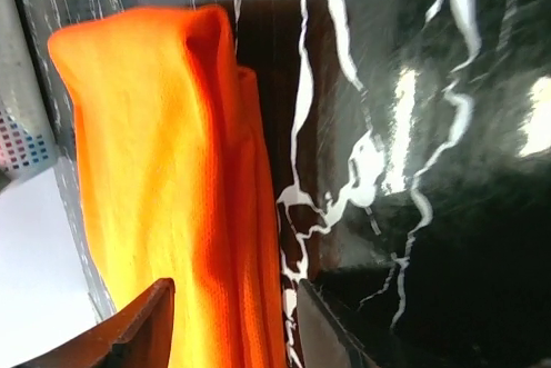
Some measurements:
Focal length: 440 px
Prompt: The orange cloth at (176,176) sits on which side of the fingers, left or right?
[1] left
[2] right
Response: [1] left

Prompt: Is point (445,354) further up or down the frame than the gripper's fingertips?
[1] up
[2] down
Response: [2] down

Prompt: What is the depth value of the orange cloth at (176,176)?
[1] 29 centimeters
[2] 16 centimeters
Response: [2] 16 centimeters

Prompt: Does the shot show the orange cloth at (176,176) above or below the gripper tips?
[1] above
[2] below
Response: [1] above

